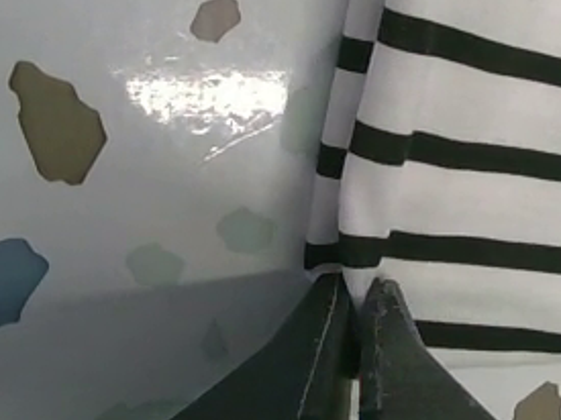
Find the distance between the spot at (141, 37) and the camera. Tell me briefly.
Maybe 12 cm.
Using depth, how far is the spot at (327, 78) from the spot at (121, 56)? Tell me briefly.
I get 3 cm.
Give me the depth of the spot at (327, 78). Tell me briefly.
Roughly 14 cm.
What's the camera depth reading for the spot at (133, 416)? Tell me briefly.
Depth: 14 cm.
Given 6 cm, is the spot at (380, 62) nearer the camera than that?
No.
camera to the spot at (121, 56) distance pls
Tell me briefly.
Its depth is about 12 cm.
